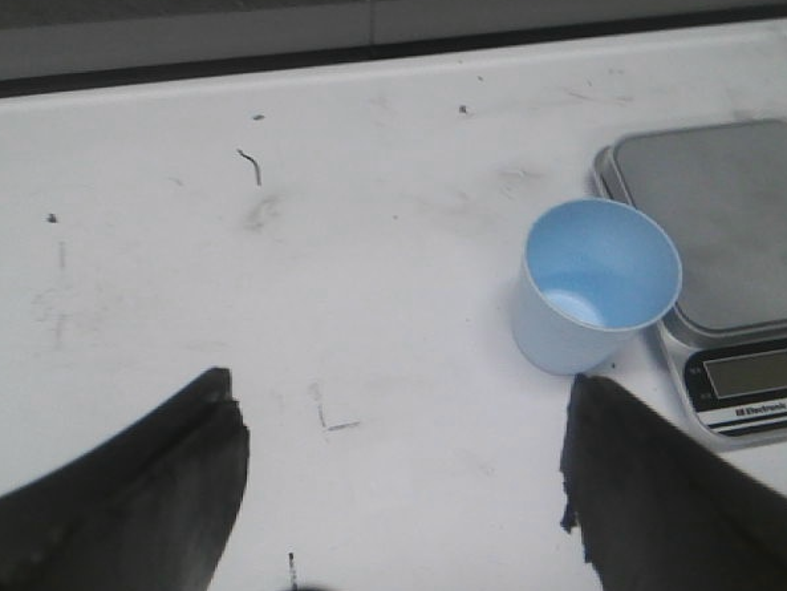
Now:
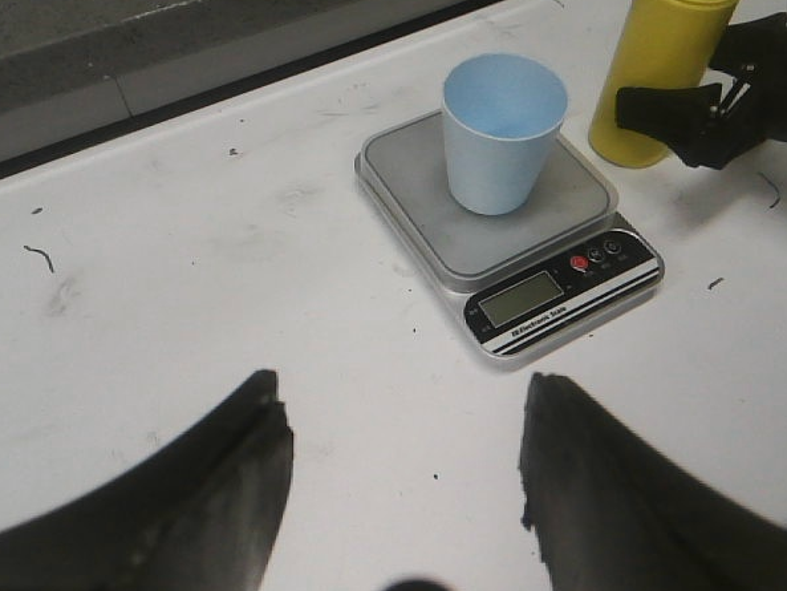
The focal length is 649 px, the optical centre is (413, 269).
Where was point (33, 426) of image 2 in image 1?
[206, 336]
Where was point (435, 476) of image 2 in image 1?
hidden
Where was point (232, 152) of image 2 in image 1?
[463, 109]
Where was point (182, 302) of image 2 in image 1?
[375, 254]
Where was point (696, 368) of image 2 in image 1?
out of view
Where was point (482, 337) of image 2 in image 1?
[699, 405]
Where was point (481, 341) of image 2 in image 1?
[696, 409]
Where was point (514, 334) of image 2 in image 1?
[739, 413]
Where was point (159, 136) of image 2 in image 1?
[393, 72]
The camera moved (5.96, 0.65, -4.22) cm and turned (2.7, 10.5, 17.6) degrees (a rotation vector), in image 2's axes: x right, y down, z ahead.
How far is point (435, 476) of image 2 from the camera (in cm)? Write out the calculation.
Match in image 1: hidden, so can't triangulate
Depth by eye ~ 37.4 cm
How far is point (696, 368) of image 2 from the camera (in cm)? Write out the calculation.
Match in image 1: out of view, so can't triangulate
Depth by eye ~ 41.8 cm
